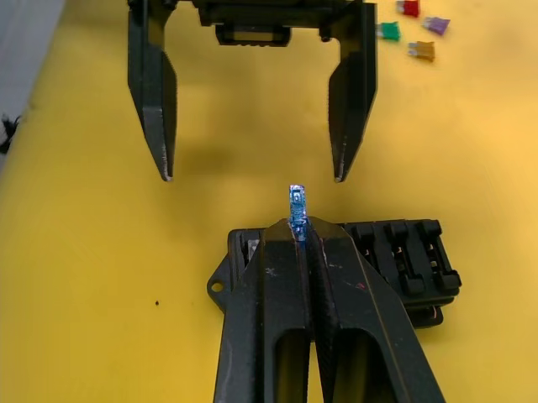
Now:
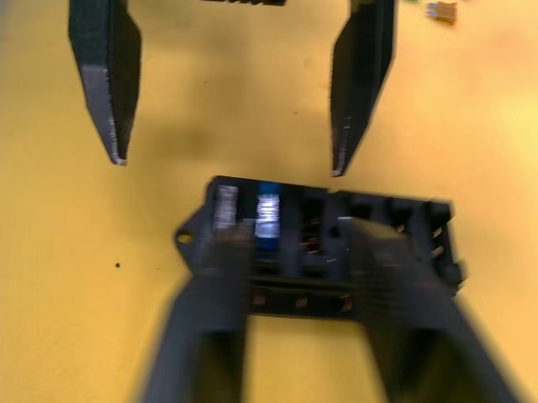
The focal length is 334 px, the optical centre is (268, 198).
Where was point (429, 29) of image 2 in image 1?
[411, 67]
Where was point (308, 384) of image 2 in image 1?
hidden
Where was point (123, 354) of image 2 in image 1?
[169, 380]
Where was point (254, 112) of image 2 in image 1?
[264, 154]
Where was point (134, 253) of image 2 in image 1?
[170, 288]
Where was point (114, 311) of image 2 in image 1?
[158, 341]
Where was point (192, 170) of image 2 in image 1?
[215, 210]
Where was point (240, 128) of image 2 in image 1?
[253, 169]
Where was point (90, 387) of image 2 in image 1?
out of view
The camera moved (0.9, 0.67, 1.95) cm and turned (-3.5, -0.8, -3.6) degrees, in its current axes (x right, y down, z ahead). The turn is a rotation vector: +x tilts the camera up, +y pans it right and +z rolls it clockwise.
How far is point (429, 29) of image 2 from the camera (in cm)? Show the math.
Match in image 1: (411, 67)
Lens distortion: small
Without the rotation = (411, 67) rotated by (3.5, 0.8, 3.6) degrees = (429, 52)
Disparity in y = 52 − 29 = 23 px
Pixels from centre = 52 − 198 = -146 px
Depth = (focal length × move down − pixels from centre × move ahead) / disparity = (334 × 0.67 − (-146) × 1.95) / 23 = (223.78 − (-284.7)) / 23 = 508.48 / 23 = 22.1 cm
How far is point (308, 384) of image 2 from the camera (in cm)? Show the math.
Match in image 1: hidden, so can't triangulate
Depth by eye ≈ 11.0 cm
